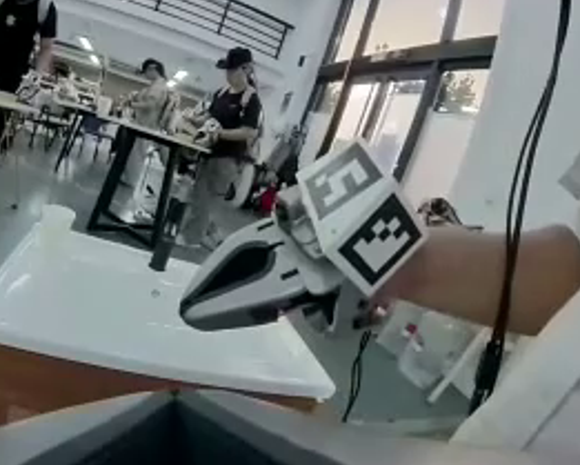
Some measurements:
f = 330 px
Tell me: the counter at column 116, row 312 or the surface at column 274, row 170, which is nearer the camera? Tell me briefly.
The counter at column 116, row 312.
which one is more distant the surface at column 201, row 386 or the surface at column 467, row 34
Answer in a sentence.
That would be the surface at column 467, row 34.
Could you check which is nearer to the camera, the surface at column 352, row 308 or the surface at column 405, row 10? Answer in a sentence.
The surface at column 352, row 308 is the nearer one.
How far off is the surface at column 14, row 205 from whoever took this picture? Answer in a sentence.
Its depth is about 5.5 feet.
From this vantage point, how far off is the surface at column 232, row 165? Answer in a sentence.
I'd say 8.2 feet.
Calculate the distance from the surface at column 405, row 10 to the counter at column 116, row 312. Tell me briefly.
Roughly 15.8 feet.
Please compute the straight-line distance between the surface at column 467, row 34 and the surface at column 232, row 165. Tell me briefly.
Just about 9.0 feet.
